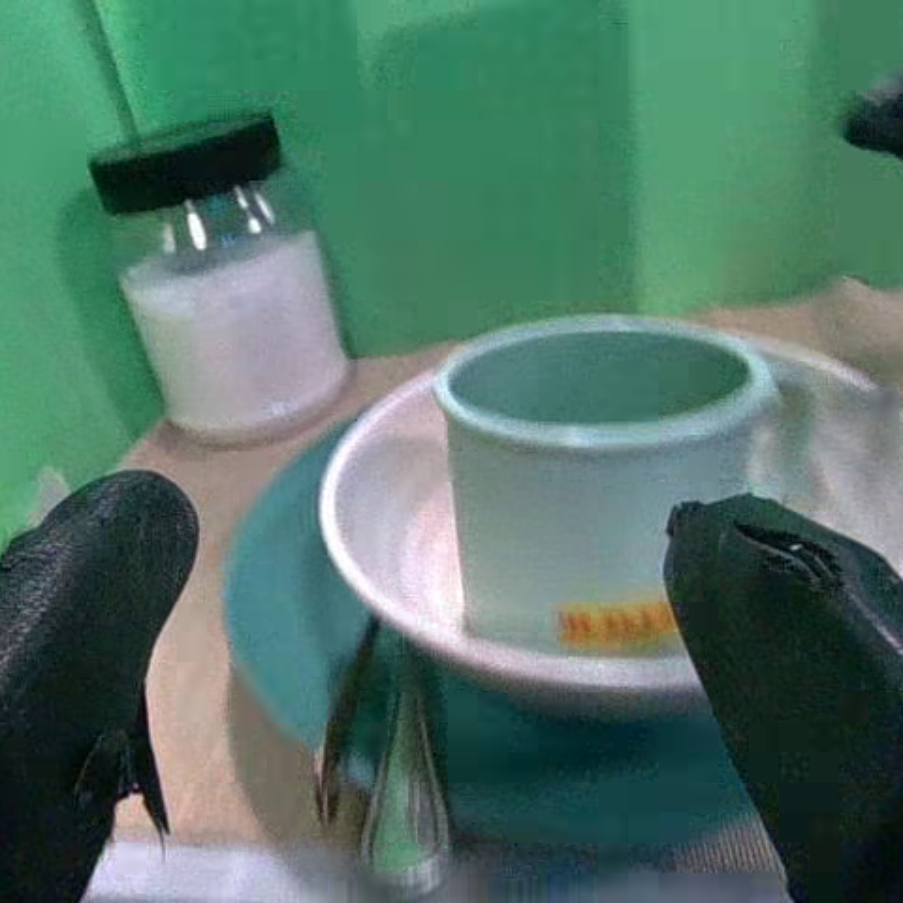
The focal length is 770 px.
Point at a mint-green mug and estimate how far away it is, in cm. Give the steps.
Location: (569, 559)
Opposite edges: (452, 485), (749, 485)
Size in pixels = 749 − 452 = 297 px
Real size ≈ 7.5 cm
Distance = focal length × real size ÷ size in pixels = 770 × 7.5 ÷ 297 = 19.4 cm
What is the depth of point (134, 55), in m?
0.416
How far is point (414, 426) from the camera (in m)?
0.270
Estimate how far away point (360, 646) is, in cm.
22.3
